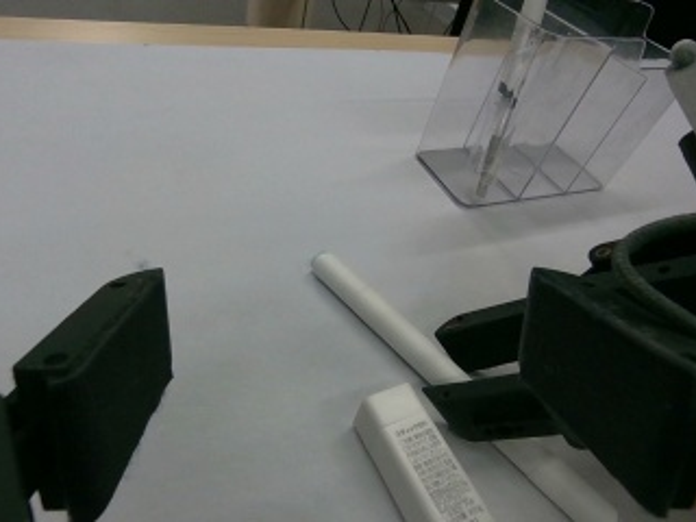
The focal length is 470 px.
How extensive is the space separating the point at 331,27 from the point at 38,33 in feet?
6.74

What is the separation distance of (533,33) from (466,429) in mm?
175

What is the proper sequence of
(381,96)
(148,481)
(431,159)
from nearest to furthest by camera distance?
(148,481) → (431,159) → (381,96)

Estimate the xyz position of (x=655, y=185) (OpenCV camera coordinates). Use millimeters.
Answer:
(225, -55, 365)

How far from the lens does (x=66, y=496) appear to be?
6.4cm

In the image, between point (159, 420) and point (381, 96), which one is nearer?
point (159, 420)

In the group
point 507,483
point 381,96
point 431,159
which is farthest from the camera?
point 381,96

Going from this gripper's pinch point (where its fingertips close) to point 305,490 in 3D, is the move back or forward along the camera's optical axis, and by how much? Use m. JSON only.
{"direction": "forward", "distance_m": 0.038}

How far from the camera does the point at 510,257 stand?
26.3cm

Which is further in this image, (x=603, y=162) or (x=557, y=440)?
(x=603, y=162)

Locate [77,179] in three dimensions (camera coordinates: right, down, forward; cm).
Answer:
(-13.6, -4.1, 22.4)

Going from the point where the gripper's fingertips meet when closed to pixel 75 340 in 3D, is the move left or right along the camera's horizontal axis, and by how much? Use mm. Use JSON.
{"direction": "left", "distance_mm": 41}

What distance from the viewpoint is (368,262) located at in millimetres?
233

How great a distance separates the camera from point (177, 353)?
0.565 ft

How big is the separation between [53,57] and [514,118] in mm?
296

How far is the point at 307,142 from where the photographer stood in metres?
0.30

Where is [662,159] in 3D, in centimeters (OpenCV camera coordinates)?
(25.2, -8.2, 40.1)

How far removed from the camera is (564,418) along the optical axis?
0.09 meters

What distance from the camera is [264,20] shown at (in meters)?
1.89

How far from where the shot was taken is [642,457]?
7.2cm

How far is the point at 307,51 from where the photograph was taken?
403 mm

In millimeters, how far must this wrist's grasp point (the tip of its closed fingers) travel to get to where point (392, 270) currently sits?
122

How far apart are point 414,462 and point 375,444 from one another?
0.054ft

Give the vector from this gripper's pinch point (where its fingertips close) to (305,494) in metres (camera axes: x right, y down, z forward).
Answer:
(-0.014, 0.069, 0.037)

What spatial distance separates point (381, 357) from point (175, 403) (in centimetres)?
8.3

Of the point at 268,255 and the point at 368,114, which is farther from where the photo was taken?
the point at 368,114
